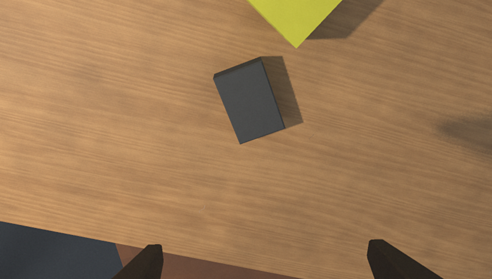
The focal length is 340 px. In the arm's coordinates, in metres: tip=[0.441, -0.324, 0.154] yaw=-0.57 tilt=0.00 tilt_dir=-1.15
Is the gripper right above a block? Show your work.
Block: at (249, 100)
Going straight down, the gripper lands at: (249, 114)
Offset right in the picture ≈ 0.000 m
Offset up in the picture ≈ 0.012 m
Picture right, in the arm's axes = (cos(yaw), sin(yaw)) = (cos(-0.57), sin(-0.57)) = (0.842, -0.540)
Picture up, in the arm's axes = (-sin(yaw), cos(yaw)) = (0.540, 0.842)
Move = offset right · picture right + offset up · picture up = 0.000 · (0.842, -0.540) + 0.012 · (0.540, 0.842) = (0.006, 0.010) m
New position = tip + move = (0.441, -0.324) + (0.006, 0.010) = (0.447, -0.314) m
Distance to move = √(0.006² + 0.010²) = 0.012 m
Lined up (within 0.02 m)? 0.012 < 0.02, so yes
